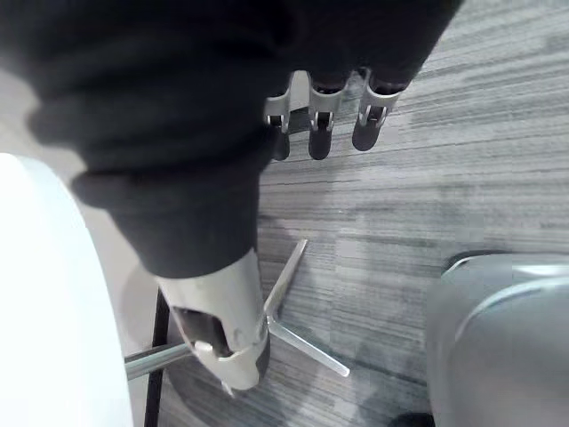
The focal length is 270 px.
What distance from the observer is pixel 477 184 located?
513 mm

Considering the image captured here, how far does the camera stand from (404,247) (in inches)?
22.48

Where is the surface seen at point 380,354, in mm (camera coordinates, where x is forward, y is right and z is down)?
(580, 225, 279)

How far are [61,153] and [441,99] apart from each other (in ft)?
3.057

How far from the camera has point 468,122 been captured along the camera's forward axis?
1.736 ft

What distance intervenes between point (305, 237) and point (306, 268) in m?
0.079

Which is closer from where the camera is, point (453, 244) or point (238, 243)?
point (238, 243)

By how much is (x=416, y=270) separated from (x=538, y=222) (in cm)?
21.3

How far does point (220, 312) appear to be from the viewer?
2.63 inches

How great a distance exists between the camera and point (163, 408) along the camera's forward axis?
934mm

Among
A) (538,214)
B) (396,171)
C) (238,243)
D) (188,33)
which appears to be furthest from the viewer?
(396,171)

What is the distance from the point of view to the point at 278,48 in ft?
0.150

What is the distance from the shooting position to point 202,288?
62mm

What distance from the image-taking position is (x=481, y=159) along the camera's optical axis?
0.514 meters

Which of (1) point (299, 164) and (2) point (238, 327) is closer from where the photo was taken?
(2) point (238, 327)

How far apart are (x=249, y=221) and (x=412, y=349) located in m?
0.616

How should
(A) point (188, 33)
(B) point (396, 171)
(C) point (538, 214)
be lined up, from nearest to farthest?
(A) point (188, 33)
(C) point (538, 214)
(B) point (396, 171)

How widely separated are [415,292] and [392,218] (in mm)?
159

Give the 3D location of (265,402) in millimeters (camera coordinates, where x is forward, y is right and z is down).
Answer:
(722, -25, 474)

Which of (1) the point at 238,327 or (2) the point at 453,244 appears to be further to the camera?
(2) the point at 453,244

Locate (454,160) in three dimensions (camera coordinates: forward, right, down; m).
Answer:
(0.536, 0.357, -0.127)

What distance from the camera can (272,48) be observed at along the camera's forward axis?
0.147 feet

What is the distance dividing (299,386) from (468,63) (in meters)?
0.808
